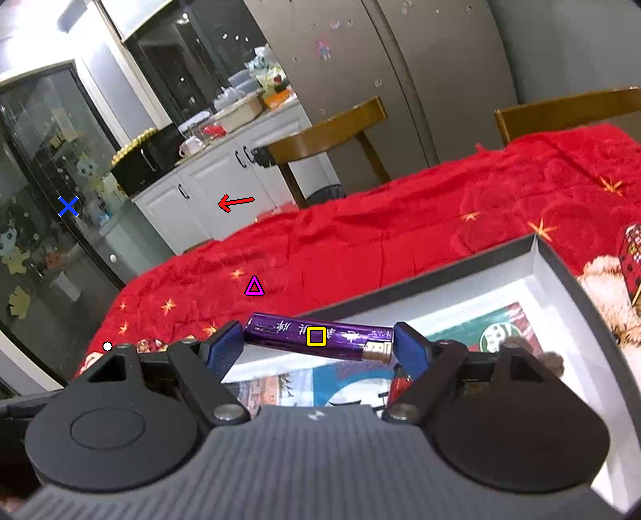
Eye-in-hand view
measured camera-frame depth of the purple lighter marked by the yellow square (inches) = 5.1
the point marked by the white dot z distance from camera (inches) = 16.0
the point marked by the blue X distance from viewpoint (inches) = 54.7
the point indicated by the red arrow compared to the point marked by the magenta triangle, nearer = point marked by the magenta triangle
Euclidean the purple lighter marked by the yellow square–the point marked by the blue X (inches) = 80.4
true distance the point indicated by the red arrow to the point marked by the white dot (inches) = 58.5
